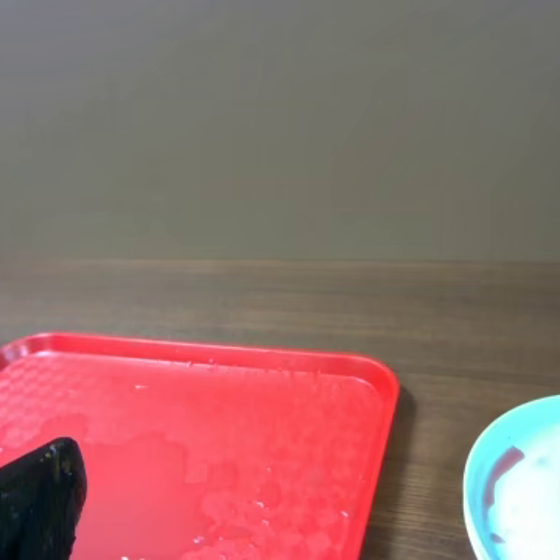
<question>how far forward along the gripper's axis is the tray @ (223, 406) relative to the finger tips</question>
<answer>about 25.4 centimetres</answer>
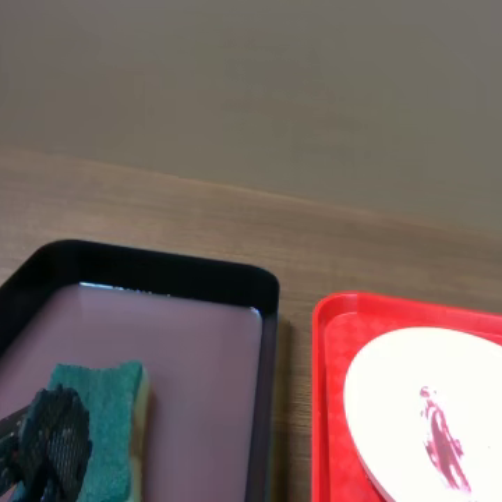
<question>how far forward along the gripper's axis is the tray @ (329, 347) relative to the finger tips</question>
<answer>about 22.4 centimetres</answer>
